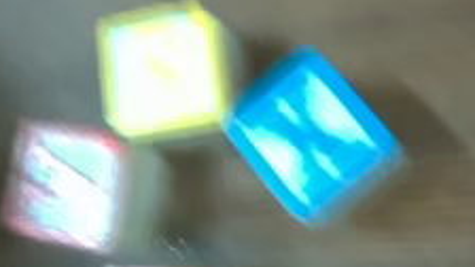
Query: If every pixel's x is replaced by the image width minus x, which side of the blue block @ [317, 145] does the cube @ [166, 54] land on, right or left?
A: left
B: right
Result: B
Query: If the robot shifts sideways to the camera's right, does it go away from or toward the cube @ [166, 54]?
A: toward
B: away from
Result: B
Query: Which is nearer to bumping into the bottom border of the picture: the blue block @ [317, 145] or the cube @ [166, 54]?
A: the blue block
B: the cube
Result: A
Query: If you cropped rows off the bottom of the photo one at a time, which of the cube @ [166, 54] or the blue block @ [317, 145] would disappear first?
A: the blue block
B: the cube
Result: A
